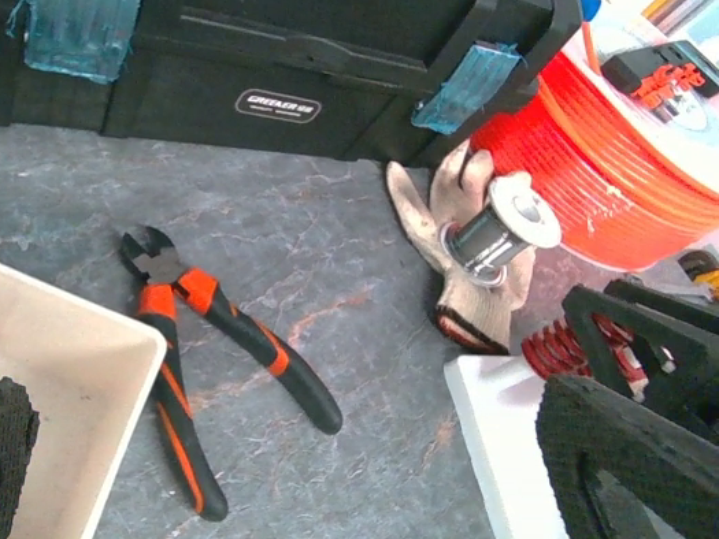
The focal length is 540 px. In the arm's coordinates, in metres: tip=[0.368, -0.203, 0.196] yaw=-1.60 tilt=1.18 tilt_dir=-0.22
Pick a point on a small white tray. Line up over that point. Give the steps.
Small white tray: pixel (86, 361)
Where the gripper would land: below the image
Gap right in the image ≈ -0.036 m
Gap up in the image ≈ 0.077 m
Image right, in the arm's axes = (cos(yaw), sin(yaw)) = (cos(-1.60), sin(-1.60)) = (-0.029, -1.000)
Image up, in the arm's axes = (-sin(yaw), cos(yaw)) = (1.000, -0.029)
Move = gap right × image right + gap up × image up = -0.036 × (-0.029, -1.000) + 0.077 × (1.000, -0.029) = (0.078, 0.034) m
Target = tip + move = (0.368, -0.203) + (0.078, 0.034) = (0.446, -0.169) m
Distance to move = √(0.078² + 0.034²) = 0.085 m
Lined up to begin with (within 0.02 m)? 0.085 ≥ 0.02, so no
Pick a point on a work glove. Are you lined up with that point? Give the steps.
Work glove: pixel (474, 313)
Where the gripper would land: below the image
Gap right in the image ≈ 0.215 m
Gap up in the image ≈ 0.174 m
Image right, in the arm's axes = (cos(yaw), sin(yaw)) = (cos(-1.60), sin(-1.60)) = (-0.029, -1.000)
Image up, in the arm's axes = (-sin(yaw), cos(yaw)) = (1.000, -0.029)
Move = gap right × image right + gap up × image up = 0.215 × (-0.029, -1.000) + 0.174 × (1.000, -0.029) = (0.168, -0.220) m
Target = tip + move = (0.368, -0.203) + (0.168, -0.220) = (0.536, -0.423) m
Distance to move = √(0.168² + (-0.220)²) = 0.277 m
Lined up (within 0.02 m)? 0.277 ≥ 0.02, so no
